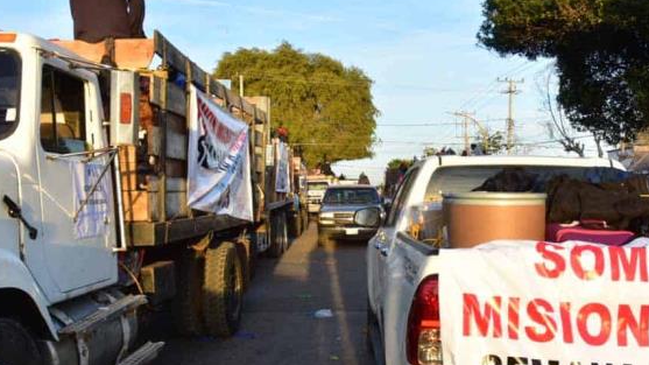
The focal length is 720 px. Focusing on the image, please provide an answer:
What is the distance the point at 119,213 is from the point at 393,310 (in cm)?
236

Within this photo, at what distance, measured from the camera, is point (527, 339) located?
281 cm

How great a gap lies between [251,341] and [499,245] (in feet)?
16.0

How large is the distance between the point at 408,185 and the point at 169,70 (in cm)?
214

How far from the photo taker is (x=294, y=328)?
26.6ft

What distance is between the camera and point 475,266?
2879 mm

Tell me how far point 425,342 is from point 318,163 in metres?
47.2

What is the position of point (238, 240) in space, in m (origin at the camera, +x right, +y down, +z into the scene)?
(-1.02, 0.69, 8.55)

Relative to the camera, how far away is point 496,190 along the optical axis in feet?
14.8

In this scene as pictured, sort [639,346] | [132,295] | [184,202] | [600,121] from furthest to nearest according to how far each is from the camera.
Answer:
[600,121], [184,202], [132,295], [639,346]

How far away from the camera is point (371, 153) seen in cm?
5131

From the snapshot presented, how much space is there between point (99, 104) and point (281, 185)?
34.1 ft

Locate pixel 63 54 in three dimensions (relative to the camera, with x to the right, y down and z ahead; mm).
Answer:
(-1593, -783, 4464)

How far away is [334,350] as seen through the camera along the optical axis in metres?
7.04

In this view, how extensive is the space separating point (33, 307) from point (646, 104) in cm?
1163

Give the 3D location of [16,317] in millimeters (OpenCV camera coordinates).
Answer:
(-1530, 673, 3634)

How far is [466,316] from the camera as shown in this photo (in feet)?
9.41

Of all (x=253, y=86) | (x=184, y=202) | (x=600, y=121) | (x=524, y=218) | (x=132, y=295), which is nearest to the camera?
(x=524, y=218)

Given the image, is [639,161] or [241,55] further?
[241,55]

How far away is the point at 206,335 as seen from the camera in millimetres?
7412

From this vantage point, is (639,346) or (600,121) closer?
(639,346)

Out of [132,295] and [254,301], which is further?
[254,301]

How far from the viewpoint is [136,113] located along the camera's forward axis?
181 inches
